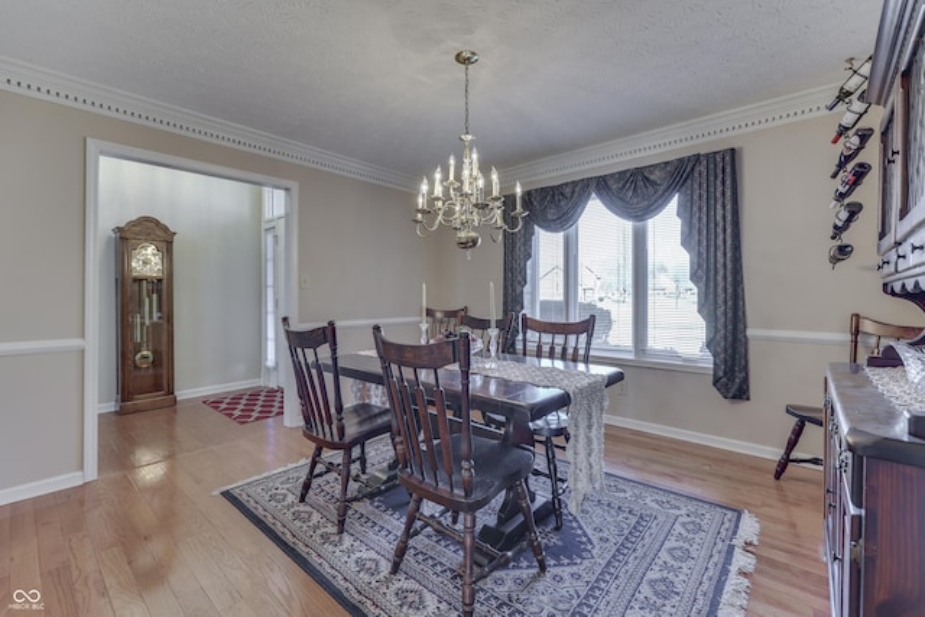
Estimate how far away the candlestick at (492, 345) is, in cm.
251.8
